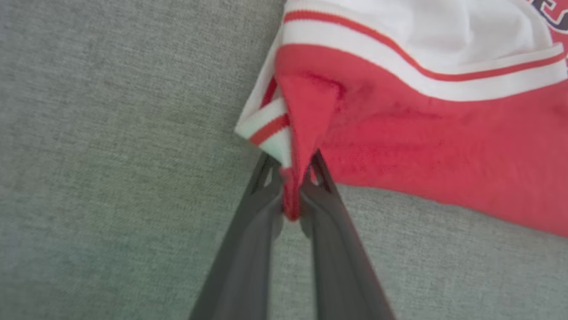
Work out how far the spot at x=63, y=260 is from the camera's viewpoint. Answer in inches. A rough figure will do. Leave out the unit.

4

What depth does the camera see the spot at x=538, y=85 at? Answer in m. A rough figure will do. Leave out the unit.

0.14

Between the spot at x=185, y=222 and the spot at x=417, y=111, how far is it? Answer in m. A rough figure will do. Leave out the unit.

0.10

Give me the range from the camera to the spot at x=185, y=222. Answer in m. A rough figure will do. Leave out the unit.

0.11

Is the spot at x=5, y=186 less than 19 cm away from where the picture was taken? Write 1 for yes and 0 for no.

1

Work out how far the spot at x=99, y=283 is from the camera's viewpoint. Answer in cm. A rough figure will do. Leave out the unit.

10

